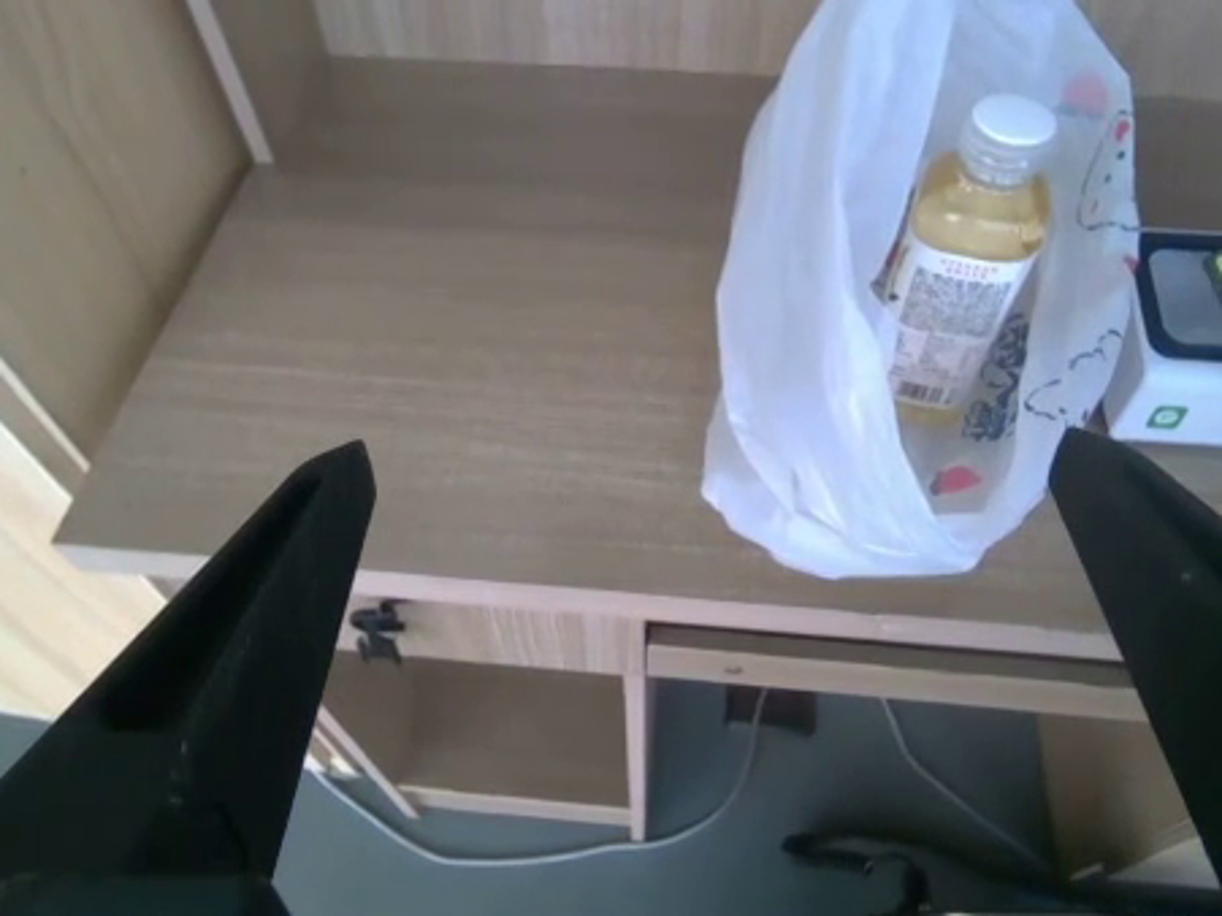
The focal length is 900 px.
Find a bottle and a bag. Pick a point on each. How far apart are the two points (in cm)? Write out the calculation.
Bottle: pixel (960, 261), depth ≈ 41.1 cm
Bag: pixel (816, 486), depth ≈ 37.9 cm
Difference in the image plane ≈ 12.7 cm
Depth difference = 41.1 - 37.9 = 3.2 cm
Total distance = √(difference in the image plane² + depth difference²) = √(12.7² + 3.2²) = 13.1 cm
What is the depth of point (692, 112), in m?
0.665
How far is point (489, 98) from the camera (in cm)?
67.4
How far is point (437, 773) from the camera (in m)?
0.964
